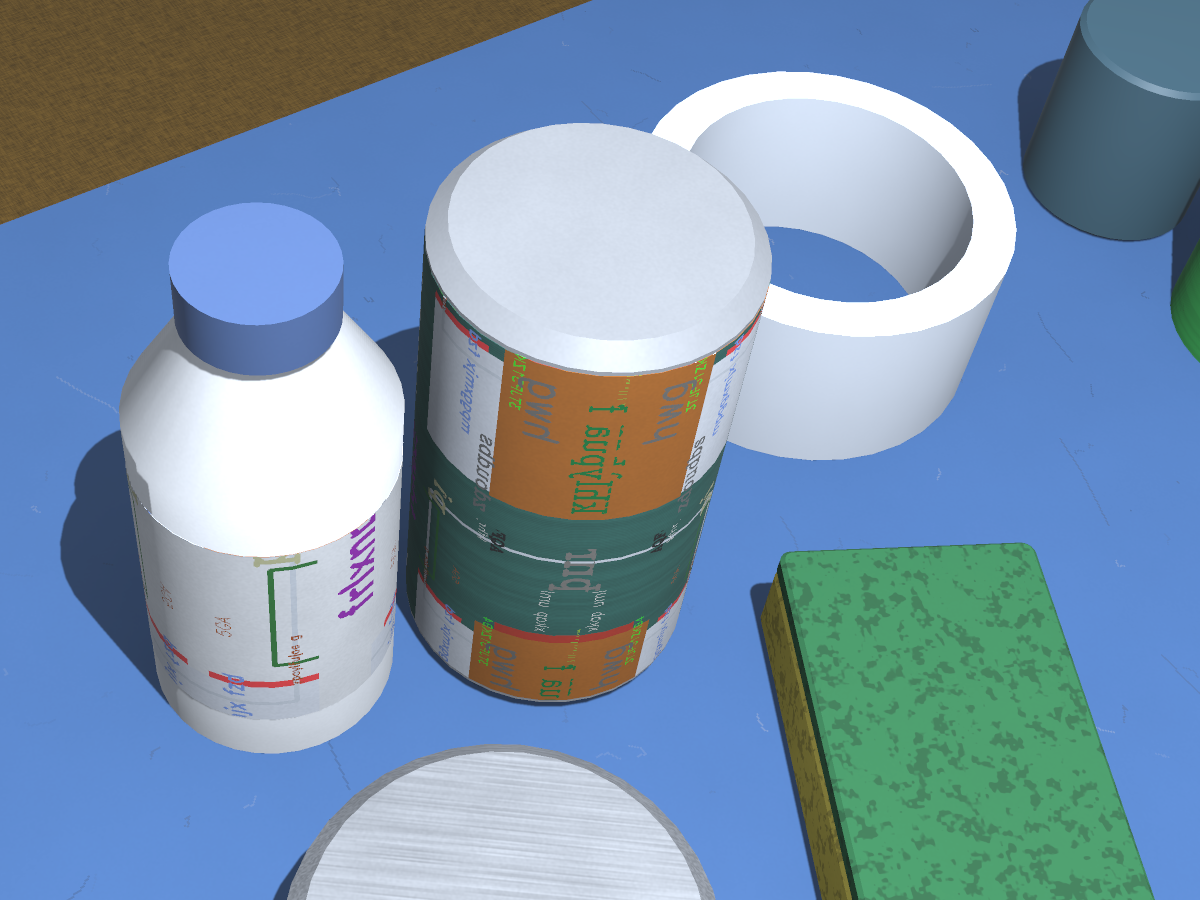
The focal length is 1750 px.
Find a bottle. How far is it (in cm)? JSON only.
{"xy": [265, 485], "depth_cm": 31.7}
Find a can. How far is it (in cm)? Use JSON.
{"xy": [573, 401], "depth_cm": 31.7}
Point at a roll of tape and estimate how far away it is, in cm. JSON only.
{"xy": [874, 205], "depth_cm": 49.7}
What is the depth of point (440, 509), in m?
0.36
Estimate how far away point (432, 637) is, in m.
0.40
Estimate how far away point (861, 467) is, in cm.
45.9
